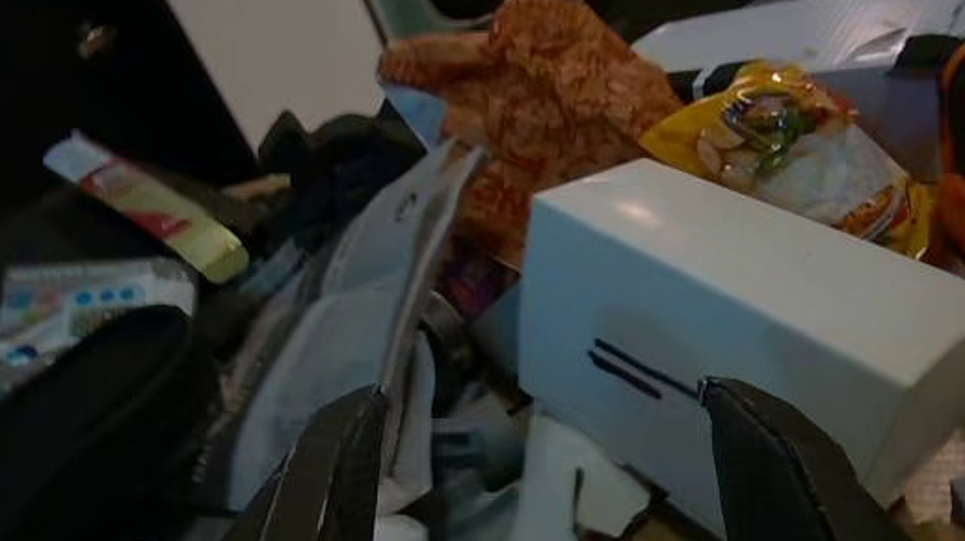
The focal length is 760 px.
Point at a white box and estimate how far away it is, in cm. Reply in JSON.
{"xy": [731, 326], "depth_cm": 15.3}
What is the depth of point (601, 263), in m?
0.178
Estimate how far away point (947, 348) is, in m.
0.137
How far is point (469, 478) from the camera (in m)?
0.230
